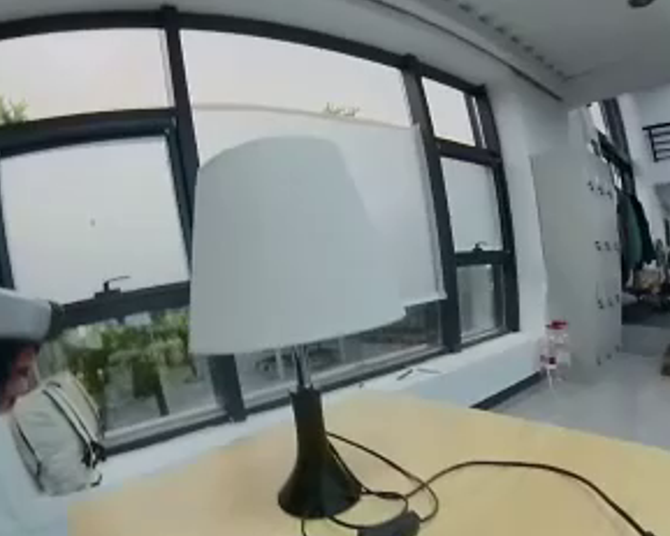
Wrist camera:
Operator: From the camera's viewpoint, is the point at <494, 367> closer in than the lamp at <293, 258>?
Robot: No
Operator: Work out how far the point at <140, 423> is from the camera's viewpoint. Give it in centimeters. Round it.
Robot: 136 cm
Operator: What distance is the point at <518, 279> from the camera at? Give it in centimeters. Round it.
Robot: 299 cm
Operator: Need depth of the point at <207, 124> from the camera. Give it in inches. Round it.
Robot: 69 in
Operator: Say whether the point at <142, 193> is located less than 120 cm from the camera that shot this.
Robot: No
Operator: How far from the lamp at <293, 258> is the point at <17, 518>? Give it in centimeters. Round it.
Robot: 145 cm
